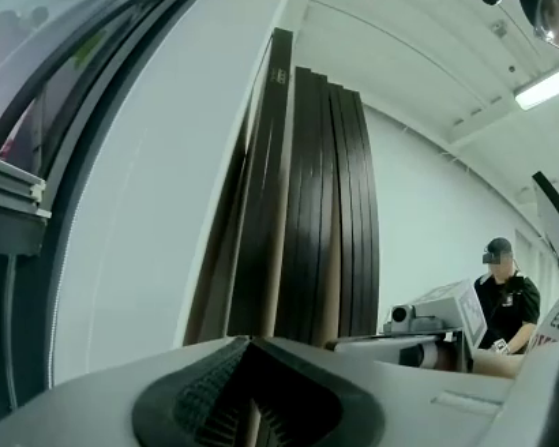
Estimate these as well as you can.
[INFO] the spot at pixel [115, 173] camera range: 297 millimetres
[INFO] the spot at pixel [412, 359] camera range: 141 millimetres
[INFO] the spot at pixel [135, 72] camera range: 322 millimetres
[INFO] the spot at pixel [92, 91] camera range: 249 millimetres
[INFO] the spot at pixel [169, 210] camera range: 313 millimetres
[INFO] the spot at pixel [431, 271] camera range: 1717 millimetres
